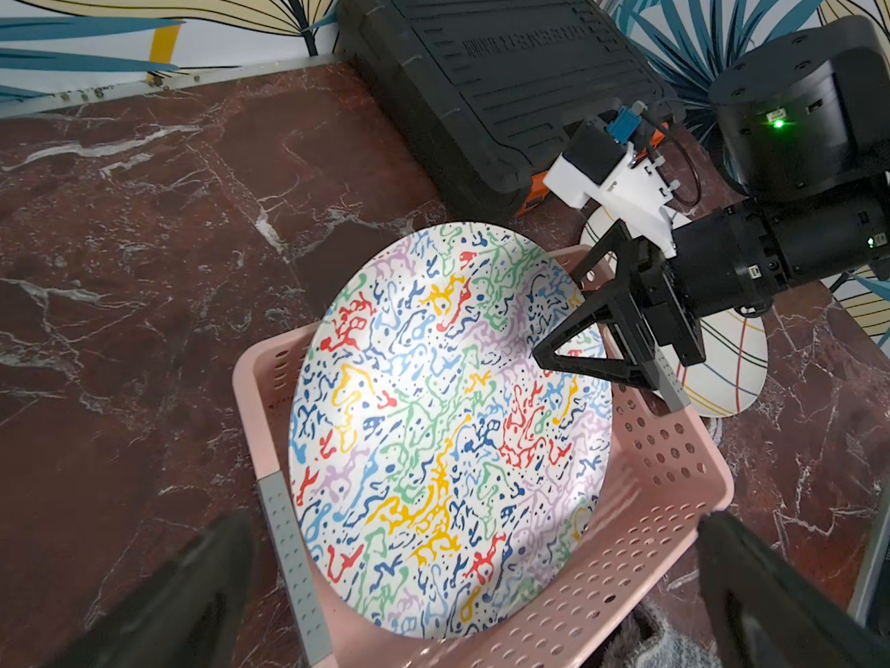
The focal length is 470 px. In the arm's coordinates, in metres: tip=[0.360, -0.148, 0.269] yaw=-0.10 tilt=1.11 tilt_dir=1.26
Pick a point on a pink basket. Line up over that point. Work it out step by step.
Pink basket: pixel (669, 478)
Spot straight below the gripper: (329, 580)
Error right in the picture ~ 0.257 m
Error up in the picture ~ 0.067 m
Picture right, in the arm's axes = (cos(yaw), sin(yaw)) = (cos(-0.10), sin(-0.10)) = (0.995, -0.100)
Picture up, in the arm's axes = (-sin(yaw), cos(yaw)) = (0.100, 0.995)
Move = error right * picture right + error up * picture up = 0.257 * (0.995, -0.100) + 0.067 * (0.100, 0.995) = (0.262, 0.041) m
New position = tip + move = (0.360, -0.148) + (0.262, 0.041) = (0.622, -0.107) m
Length of the move = sqrt(0.262**2 + 0.041**2) = 0.265 m
Lined up before the move (within 0.02 m)? 0.265 >= 0.02, so no
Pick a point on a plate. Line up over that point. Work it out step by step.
Plate: pixel (448, 447)
Spot straight below the gripper: (329, 580)
Error right in the picture ~ 0.064 m
Error up in the picture ~ 0.071 m
Picture right, in the arm's axes = (cos(yaw), sin(yaw)) = (cos(-0.10), sin(-0.10)) = (0.995, -0.100)
Picture up, in the arm's axes = (-sin(yaw), cos(yaw)) = (0.100, 0.995)
Move = error right * picture right + error up * picture up = 0.064 * (0.995, -0.100) + 0.071 * (0.100, 0.995) = (0.071, 0.064) m
New position = tip + move = (0.360, -0.148) + (0.071, 0.064) = (0.431, -0.084) m
Length of the move = sqrt(0.071**2 + 0.064**2) = 0.096 m
Lined up before the move (within 0.02 m)? 0.096 >= 0.02, so no
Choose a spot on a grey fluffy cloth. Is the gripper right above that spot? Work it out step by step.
Grey fluffy cloth: pixel (650, 654)
Spot straight below the gripper: (329, 580)
Error right in the picture ~ 0.218 m
Error up in the picture ~ -0.037 m
Picture right, in the arm's axes = (cos(yaw), sin(yaw)) = (cos(-0.10), sin(-0.10)) = (0.995, -0.100)
Picture up, in the arm's axes = (-sin(yaw), cos(yaw)) = (0.100, 0.995)
Move = error right * picture right + error up * picture up = 0.218 * (0.995, -0.100) + (-0.037) * (0.100, 0.995) = (0.213, -0.059) m
New position = tip + move = (0.360, -0.148) + (0.213, -0.059) = (0.573, -0.207) m
Length of the move = sqrt(0.213**2 + (-0.059)**2) = 0.221 m
Lined up (within 0.02 m)? 0.221 >= 0.02, so no
